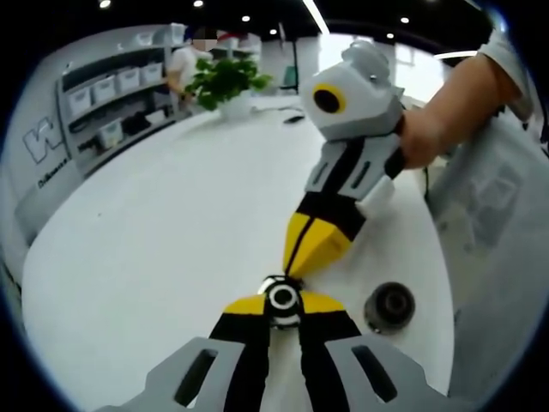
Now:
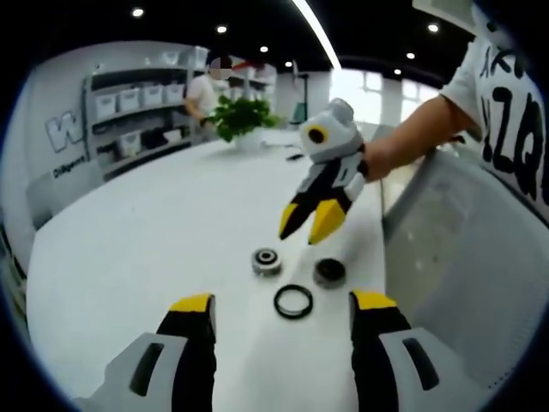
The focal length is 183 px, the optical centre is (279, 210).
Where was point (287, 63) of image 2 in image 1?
[272, 31]
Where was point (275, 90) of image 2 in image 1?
[261, 58]
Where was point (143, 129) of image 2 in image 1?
[123, 116]
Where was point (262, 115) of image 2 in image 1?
[249, 75]
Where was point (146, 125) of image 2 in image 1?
[126, 112]
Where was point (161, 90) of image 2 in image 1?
[138, 72]
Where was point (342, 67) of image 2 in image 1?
[331, 31]
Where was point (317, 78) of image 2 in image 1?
[305, 43]
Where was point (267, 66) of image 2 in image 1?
[250, 35]
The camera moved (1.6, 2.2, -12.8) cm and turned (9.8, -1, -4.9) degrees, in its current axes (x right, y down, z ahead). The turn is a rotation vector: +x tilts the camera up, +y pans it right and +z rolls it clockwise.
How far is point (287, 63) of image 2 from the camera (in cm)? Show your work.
Match in image 1: (272, 31)
Lens distortion: too large to triangulate
Depth ≈ 375.6 cm
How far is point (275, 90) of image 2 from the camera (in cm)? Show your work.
Match in image 1: (261, 58)
Lens distortion: too large to triangulate
Depth ≈ 413.9 cm
